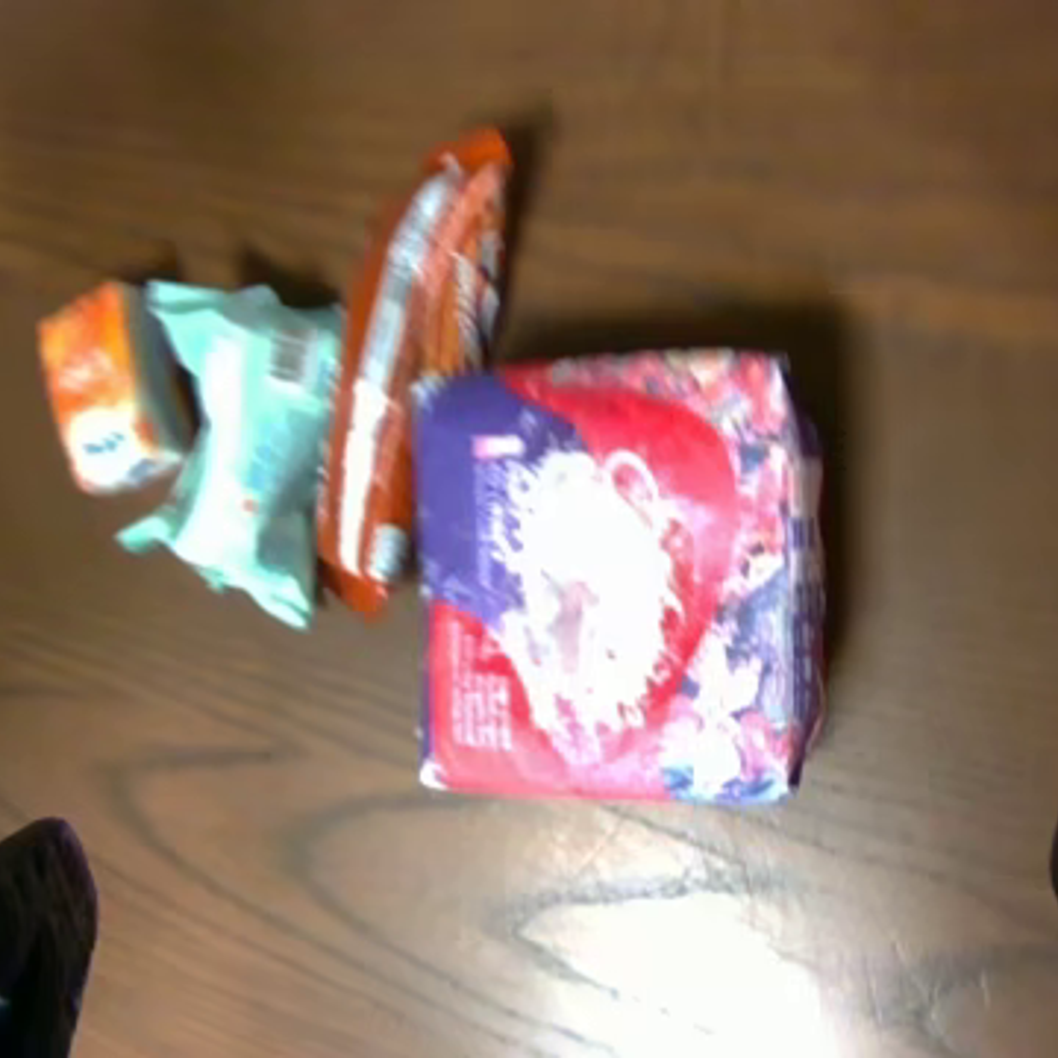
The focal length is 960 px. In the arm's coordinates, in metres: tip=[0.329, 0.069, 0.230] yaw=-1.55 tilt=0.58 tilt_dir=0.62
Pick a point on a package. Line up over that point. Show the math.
Package: at (621, 471)
Spot straight below the gripper: (773, 680)
Offset right in the picture ~ -0.041 m
Offset up in the picture ~ 0.058 m
Picture right, in the arm's axes = (cos(yaw), sin(yaw)) = (cos(-1.55), sin(-1.55)) = (0.021, -1.000)
Picture up, in the arm's axes = (-sin(yaw), cos(yaw)) = (1.000, 0.021)
Move = offset right * picture right + offset up * picture up = -0.041 * (0.021, -1.000) + 0.058 * (1.000, 0.021) = (0.057, 0.042) m
Target = tip + move = (0.329, 0.069) + (0.057, 0.042) = (0.386, 0.111) m
Distance to move = sqrt(0.057**2 + 0.042**2) = 0.071 m
Lined up already (within 0.02 m)? 0.071 >= 0.02, so no
